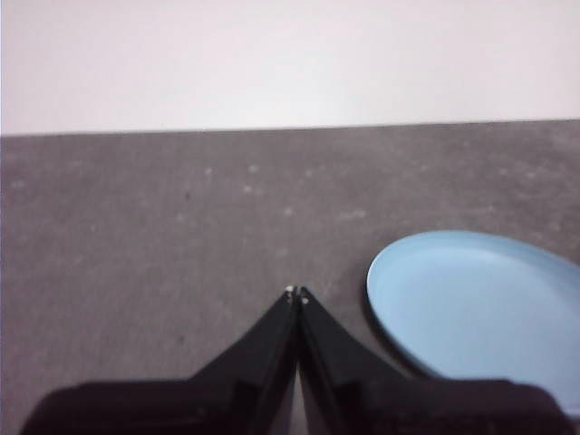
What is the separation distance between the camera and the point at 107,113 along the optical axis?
2.376 feet

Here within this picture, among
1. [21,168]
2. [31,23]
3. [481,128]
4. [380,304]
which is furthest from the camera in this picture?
[481,128]

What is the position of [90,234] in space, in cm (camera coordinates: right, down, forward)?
(-21.6, 1.7, 43.3)

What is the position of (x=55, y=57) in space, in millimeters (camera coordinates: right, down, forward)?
(-390, -260, 667)

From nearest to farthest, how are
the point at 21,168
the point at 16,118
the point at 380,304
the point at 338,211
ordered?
the point at 380,304
the point at 338,211
the point at 21,168
the point at 16,118

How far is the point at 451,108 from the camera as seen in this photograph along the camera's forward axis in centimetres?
87.3

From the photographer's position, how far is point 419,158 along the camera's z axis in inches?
26.89

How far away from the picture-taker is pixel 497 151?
723 millimetres

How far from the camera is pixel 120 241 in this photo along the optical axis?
1.388ft

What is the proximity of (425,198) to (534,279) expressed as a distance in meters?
0.19

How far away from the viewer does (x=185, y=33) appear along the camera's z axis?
693 millimetres

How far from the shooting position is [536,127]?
0.88 meters

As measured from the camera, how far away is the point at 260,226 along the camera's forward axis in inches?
18.26

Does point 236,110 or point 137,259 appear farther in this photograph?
point 236,110

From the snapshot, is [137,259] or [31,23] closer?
[137,259]

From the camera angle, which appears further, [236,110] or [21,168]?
[236,110]

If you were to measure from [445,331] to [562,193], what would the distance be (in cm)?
38.0

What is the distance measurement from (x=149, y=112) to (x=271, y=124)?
0.732 feet

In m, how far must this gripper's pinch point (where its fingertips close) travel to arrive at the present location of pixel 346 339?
0.04

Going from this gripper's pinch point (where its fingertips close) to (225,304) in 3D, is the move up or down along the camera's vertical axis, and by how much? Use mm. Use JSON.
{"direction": "down", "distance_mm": 45}

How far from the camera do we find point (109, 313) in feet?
1.08

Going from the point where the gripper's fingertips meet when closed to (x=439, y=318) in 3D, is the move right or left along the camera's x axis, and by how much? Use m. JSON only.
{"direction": "right", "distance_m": 0.117}

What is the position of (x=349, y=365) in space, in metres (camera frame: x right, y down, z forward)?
(0.011, 0.030, 0.083)

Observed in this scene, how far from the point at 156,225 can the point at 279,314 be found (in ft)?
1.24

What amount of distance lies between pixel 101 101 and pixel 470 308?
2.183 ft

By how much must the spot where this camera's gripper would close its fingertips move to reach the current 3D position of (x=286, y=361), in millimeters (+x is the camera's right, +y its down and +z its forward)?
(-2, 9, -29)

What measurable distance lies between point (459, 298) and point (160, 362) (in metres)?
0.25
